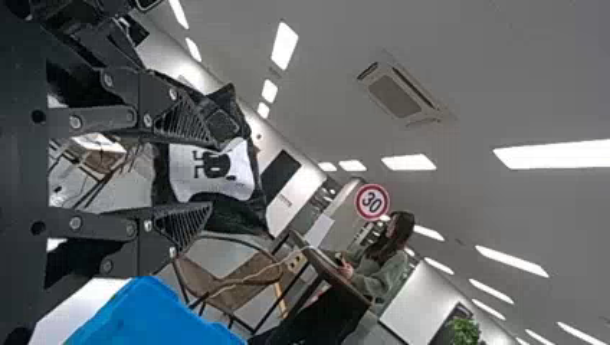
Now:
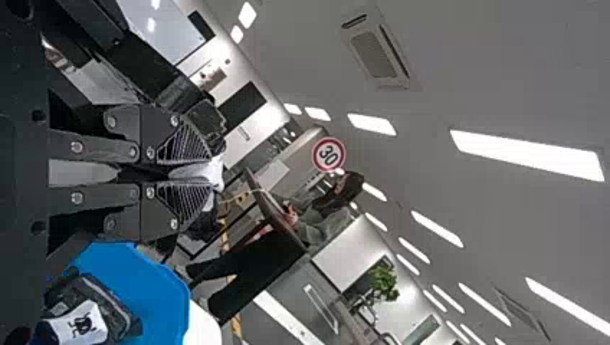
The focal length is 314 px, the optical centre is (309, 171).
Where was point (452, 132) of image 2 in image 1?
[496, 151]
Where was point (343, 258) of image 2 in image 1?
[412, 313]
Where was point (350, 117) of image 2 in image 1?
[385, 161]
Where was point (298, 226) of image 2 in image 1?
[355, 279]
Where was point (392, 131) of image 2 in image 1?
[431, 165]
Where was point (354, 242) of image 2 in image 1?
[421, 293]
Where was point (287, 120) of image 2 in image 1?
[324, 178]
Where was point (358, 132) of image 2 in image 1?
[397, 174]
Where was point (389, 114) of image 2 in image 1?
[424, 149]
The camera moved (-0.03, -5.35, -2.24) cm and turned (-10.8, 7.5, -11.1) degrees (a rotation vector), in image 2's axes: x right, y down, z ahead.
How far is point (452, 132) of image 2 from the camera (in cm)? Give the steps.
Match in image 1: (496, 151)
Lens distortion: small
With the camera's turn undone = (496, 151) rotated by (10.8, -7.5, 11.1) degrees = (453, 125)
Shift in y = 125 - 132 = -7 px, too small to triangulate
Estimated depth ≈ 307.1 cm
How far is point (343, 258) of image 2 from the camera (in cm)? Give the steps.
Match in image 1: (412, 313)
Lens distortion: small
With the camera's turn undone = (412, 313) rotated by (10.8, -7.5, 11.1) degrees = (342, 256)
Shift in y = 256 - 258 = -2 px, too small to triangulate
Estimated depth ≈ 843.6 cm
